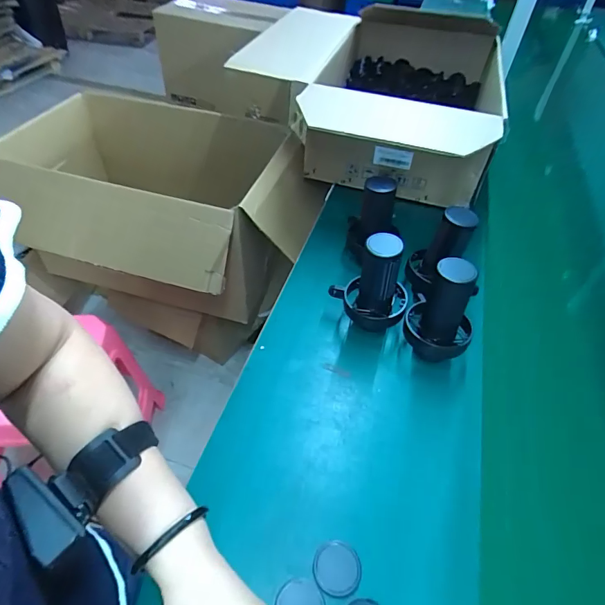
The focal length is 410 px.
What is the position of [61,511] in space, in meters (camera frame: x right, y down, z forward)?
(-0.159, 0.138, 0.272)

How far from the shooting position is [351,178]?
3.217ft

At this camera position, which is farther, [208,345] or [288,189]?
[208,345]

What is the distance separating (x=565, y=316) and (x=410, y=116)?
5.219ft

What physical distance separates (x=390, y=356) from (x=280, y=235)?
0.493 m

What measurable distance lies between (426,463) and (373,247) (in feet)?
0.969

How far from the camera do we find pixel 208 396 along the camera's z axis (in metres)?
1.466

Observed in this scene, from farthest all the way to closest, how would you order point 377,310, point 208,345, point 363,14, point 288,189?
point 208,345, point 363,14, point 288,189, point 377,310

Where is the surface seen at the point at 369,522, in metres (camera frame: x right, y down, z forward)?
(0.077, 0.257, 0.493)

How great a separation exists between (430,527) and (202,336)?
3.537ft

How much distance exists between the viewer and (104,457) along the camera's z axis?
0.941ft

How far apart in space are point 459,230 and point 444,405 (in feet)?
0.870

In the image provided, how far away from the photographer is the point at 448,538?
0.478 metres

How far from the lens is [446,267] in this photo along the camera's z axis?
22.65 inches

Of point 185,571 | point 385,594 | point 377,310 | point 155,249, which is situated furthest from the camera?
point 155,249

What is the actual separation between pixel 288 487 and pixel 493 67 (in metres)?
1.217

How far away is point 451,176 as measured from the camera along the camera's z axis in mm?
914

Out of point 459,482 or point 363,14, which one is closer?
point 459,482

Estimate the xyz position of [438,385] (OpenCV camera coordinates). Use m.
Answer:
(0.205, 0.125, 0.636)

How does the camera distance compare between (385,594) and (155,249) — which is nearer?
(385,594)

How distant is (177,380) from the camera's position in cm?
147.0

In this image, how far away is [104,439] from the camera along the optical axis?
0.296 metres

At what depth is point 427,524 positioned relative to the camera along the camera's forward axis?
490 mm
